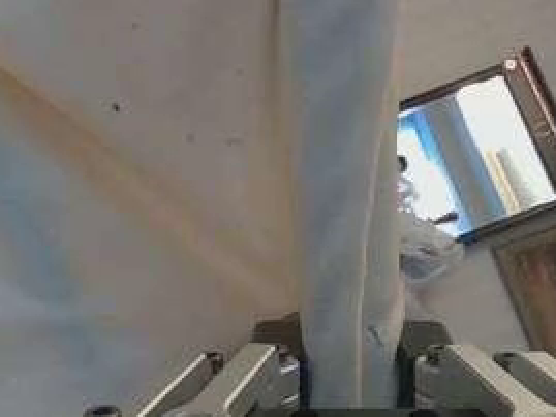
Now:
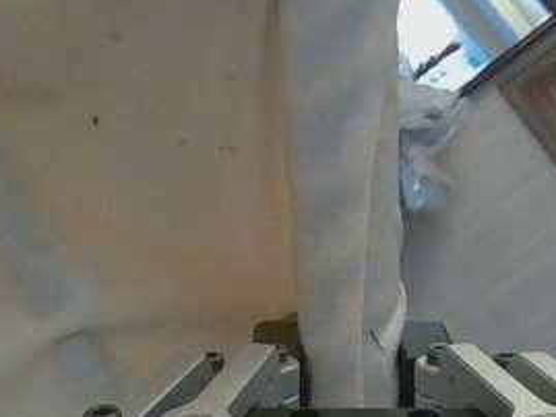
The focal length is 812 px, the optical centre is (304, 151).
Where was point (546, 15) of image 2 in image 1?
[553, 197]
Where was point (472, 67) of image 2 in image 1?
[473, 222]
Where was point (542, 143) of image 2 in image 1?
[518, 313]
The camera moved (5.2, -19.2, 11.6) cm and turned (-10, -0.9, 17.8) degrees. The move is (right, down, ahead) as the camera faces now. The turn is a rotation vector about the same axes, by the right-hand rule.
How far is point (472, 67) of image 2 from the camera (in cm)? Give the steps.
In image 1: (473, 222)
Lens distortion: small
Without the rotation = (473, 222) rotated by (10, 0.9, -17.8) degrees = (479, 25)
Shift in y = 25 - 67 = -42 px
Pixels from centre = 25 - 151 = -126 px
Depth = (focal length × move down - pixels from centre × move ahead) / shift = (812 × (-19.2) - (-126) × 11.6) / (-42) = (-15590.4 - (-1461.6)) / (-42) = -14128.8 / (-42) = 336.4 cm
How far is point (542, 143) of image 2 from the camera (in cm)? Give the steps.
In image 1: (518, 313)
Lens distortion: small
Without the rotation = (518, 313) rotated by (10, 0.9, -17.8) degrees = (546, 98)
Shift in y = 98 - 143 = -45 px
Pixels from centre = 98 - 151 = -53 px
Depth = (focal length × move down - pixels from centre × move ahead) / shift = (812 × (-19.2) - (-53) × 11.6) / (-45) = (-15590.4 - (-614.8)) / (-45) = -14975.6 / (-45) = 332.8 cm
